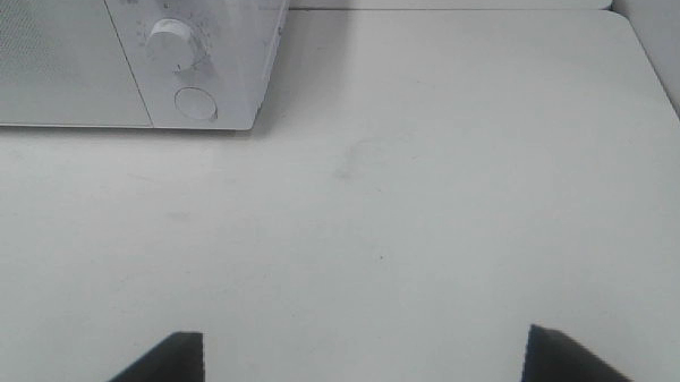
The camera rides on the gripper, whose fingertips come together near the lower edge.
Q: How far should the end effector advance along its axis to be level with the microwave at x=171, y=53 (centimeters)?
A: Approximately 36.5 cm.
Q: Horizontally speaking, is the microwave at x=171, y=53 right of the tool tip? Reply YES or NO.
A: NO.
